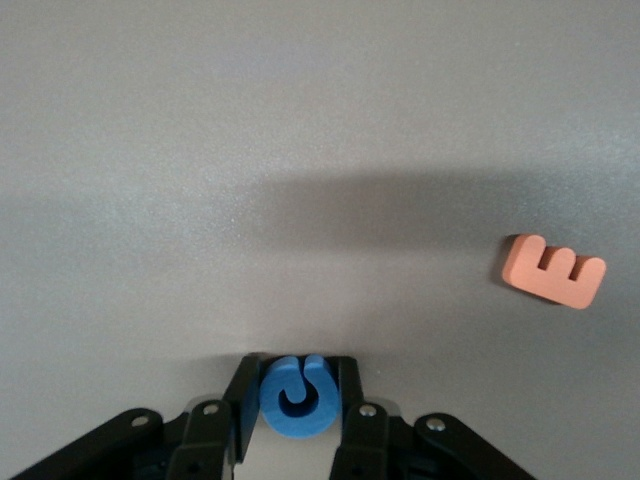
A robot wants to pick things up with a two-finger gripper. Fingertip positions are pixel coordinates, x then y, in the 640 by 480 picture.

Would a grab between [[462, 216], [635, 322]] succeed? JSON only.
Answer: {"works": true}

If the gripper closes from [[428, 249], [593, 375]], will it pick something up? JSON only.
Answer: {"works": false, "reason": "slips"}

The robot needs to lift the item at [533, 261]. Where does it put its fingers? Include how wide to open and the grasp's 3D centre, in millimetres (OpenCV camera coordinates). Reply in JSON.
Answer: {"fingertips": [[526, 321], [569, 218]], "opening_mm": 42, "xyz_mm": [86, 10, 147]}

